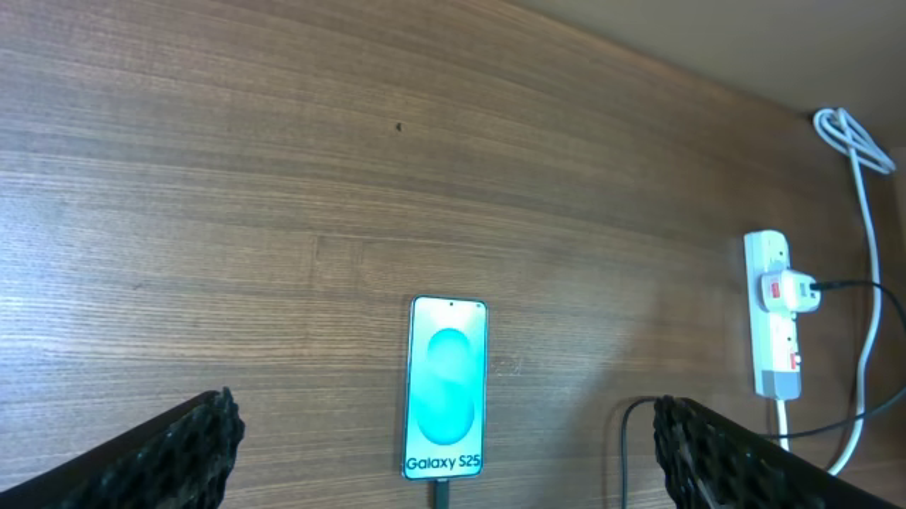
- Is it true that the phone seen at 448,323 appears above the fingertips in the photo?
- yes
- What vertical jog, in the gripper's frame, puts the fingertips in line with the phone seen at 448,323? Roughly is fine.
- down 15 cm
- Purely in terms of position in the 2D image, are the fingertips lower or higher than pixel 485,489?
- higher
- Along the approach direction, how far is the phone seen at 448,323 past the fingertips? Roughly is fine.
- 25 cm
